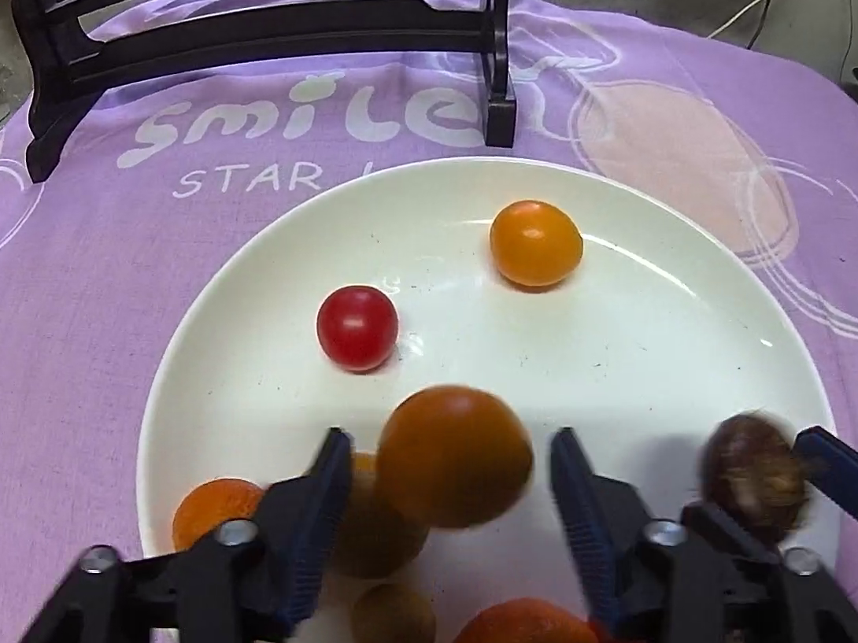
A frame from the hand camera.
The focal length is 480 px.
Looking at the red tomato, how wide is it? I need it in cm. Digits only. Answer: 2.9
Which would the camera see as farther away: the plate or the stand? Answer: stand
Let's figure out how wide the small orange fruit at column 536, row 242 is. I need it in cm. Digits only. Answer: 3.9
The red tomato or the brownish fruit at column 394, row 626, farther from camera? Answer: red tomato
